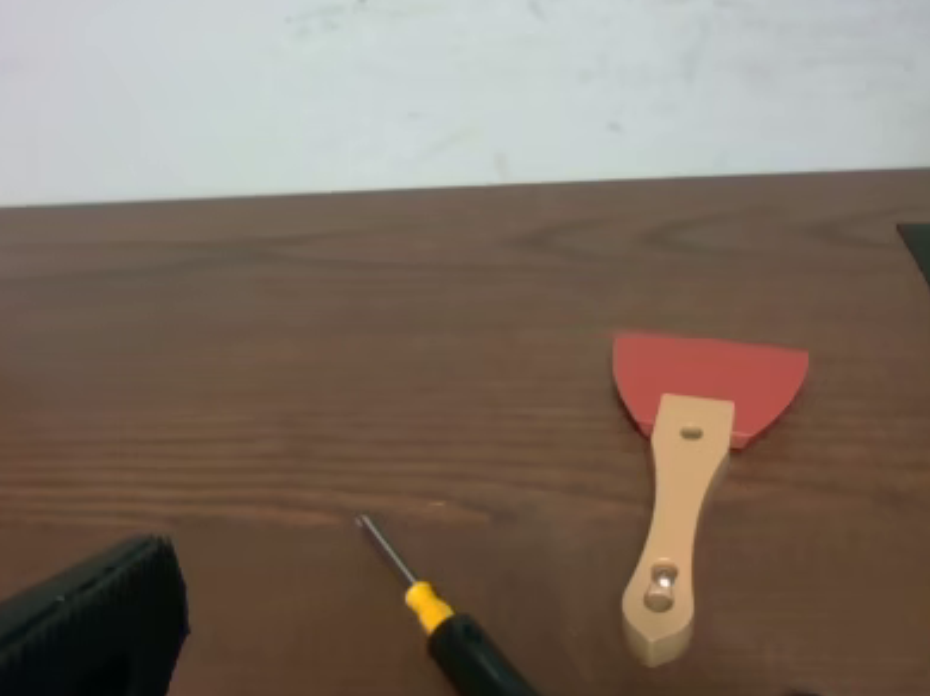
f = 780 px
Q1. Which of the orange-bladed scraper at [707, 389] or the screwdriver at [482, 690] could be slid left, as the camera sees it, without getting any closer to the other?
[A] the orange-bladed scraper
[B] the screwdriver
A1. B

Q2. If this photo were turned upside down, would the screwdriver at [482, 690] show up to the right or left of the orange-bladed scraper at [707, 389]?
[A] right
[B] left
A2. A

Q3. A robot ignoring depth compares the image sizes of the orange-bladed scraper at [707, 389] and the screwdriver at [482, 690]. Would it overestimate or underestimate the true size of the orange-bladed scraper at [707, 389] relative to the screwdriver at [482, 690]?
[A] underestimate
[B] overestimate
A3. A

Q4. Relative to the screwdriver at [482, 690], does the orange-bladed scraper at [707, 389] belong to the background or the foreground of the shot?
[A] the foreground
[B] the background
A4. B

